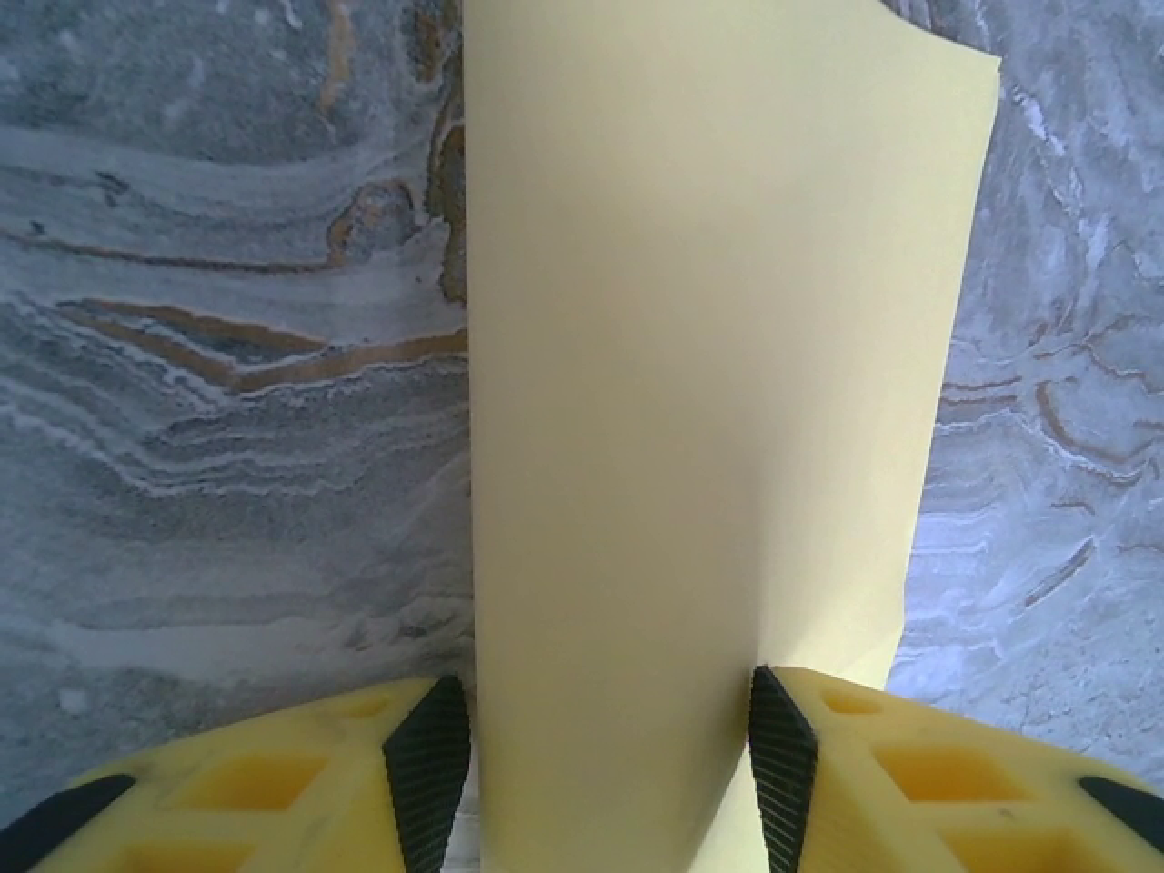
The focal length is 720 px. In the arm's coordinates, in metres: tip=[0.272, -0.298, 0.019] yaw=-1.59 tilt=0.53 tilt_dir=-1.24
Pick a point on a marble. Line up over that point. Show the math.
Marble: pixel (237, 368)
Spot straight below the gripper: (600, 705)
Error right in the picture ≈ -0.036 m
Error up in the picture ≈ 0.047 m
Picture right, in the arm's axes = (cos(yaw), sin(yaw)) = (cos(-1.59), sin(-1.59)) = (-0.019, -1.000)
Picture up, in the arm's axes = (-sin(yaw), cos(yaw)) = (1.000, -0.019)
Move = error right · picture right + error up · picture up = -0.036 · (-0.019, -1.000) + 0.047 · (1.000, -0.019) = (0.048, 0.035) m
New position = tip + move = (0.272, -0.298) + (0.048, 0.035) = (0.320, -0.263) m
Distance to move = √(0.048² + 0.035²) = 0.059 m
Lined up before moving (within 0.02 m)? 0.059 ≥ 0.02, so no
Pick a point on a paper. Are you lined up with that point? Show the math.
Paper: pixel (721, 191)
Spot straight below the gripper: (600, 705)
Error right in the picture ≈ 0.017 m
Error up in the picture ≈ 0.064 m
Picture right, in the arm's axes = (cos(yaw), sin(yaw)) = (cos(-1.59), sin(-1.59)) = (-0.019, -1.000)
Picture up, in the arm's axes = (-sin(yaw), cos(yaw)) = (1.000, -0.019)
Move = error right · picture right + error up · picture up = 0.017 · (-0.019, -1.000) + 0.064 · (1.000, -0.019) = (0.064, -0.018) m
New position = tip + move = (0.272, -0.298) + (0.064, -0.018) = (0.336, -0.316) m
Distance to move = √(0.064² + (-0.018)²) = 0.066 m
Lined up (within 0.02 m)? 0.066 ≥ 0.02, so no
